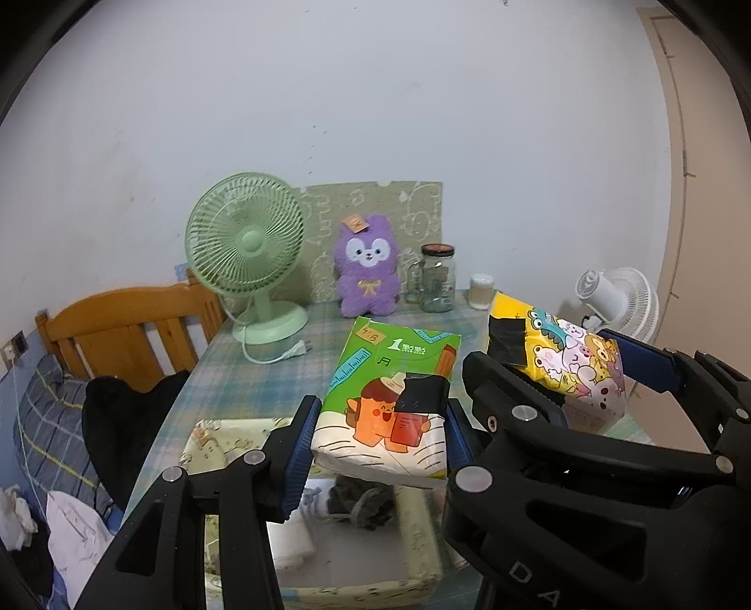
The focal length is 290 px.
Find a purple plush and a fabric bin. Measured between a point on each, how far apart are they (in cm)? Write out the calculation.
Purple plush: pixel (369, 267), depth: about 58.0 cm
Fabric bin: pixel (417, 530), depth: about 14.9 cm
Gap across the image: about 25.5 cm
Depth gap = 58.0 - 14.9 = 43.1 cm
Straight-line distance = sqrt(gap across the image^2 + depth gap^2) = sqrt(25.5^2 + 43.1^2) = 50.1 cm
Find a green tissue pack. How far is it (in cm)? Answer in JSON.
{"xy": [381, 413], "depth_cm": 10.5}
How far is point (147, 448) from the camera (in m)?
0.514
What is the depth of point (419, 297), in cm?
63.4
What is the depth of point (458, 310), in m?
0.627
